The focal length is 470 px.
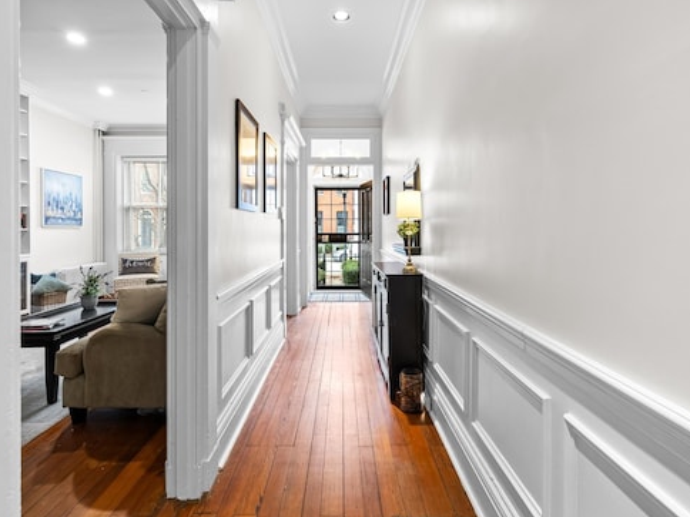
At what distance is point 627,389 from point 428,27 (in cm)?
272

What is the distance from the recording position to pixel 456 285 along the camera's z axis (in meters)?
2.38

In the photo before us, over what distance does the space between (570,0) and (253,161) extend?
2.28 m

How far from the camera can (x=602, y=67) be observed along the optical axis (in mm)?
1055

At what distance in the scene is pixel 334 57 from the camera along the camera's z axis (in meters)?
4.65

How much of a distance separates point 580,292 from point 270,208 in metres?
3.03

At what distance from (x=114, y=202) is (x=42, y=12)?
4.07m

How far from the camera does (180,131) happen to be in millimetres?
2025

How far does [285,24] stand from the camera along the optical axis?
388cm

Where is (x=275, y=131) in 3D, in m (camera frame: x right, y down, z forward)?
(-0.63, -1.17, 4.27)

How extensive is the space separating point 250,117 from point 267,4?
1.01m

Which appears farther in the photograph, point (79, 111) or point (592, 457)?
point (79, 111)

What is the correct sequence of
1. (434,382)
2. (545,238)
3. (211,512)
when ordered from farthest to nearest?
(434,382) → (211,512) → (545,238)

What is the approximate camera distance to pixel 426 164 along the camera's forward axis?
3.23 metres

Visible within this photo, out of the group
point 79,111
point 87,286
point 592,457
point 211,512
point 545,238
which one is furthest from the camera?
point 79,111

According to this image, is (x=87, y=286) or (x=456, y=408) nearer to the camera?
(x=456, y=408)

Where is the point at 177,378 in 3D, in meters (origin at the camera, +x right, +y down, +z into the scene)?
(-0.73, 0.52, 2.06)

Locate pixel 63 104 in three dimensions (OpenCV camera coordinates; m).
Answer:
(-3.64, -1.99, 6.02)

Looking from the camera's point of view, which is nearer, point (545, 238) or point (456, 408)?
point (545, 238)

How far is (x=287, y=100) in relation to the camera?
5.01 meters

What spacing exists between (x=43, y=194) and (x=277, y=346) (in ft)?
12.7

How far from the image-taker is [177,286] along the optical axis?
6.75 ft

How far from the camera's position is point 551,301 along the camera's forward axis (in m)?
1.33
